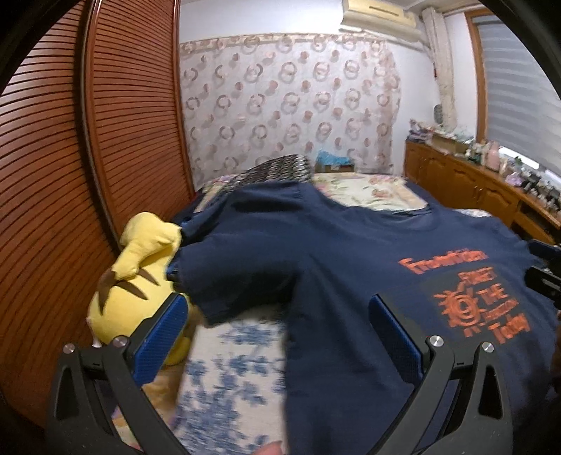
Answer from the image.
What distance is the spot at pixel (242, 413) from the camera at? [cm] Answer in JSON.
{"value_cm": 11.9}
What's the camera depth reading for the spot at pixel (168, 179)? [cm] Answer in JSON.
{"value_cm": 91.5}
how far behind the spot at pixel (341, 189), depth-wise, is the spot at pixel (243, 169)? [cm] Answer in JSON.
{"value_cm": 84.4}
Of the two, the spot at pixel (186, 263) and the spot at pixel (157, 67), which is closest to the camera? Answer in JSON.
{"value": "spot at pixel (186, 263)"}
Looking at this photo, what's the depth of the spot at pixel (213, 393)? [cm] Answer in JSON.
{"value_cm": 13.2}
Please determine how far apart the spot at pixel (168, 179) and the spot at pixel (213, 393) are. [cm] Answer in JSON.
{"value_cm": 99.4}
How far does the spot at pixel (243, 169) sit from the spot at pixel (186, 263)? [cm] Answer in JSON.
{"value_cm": 199.7}
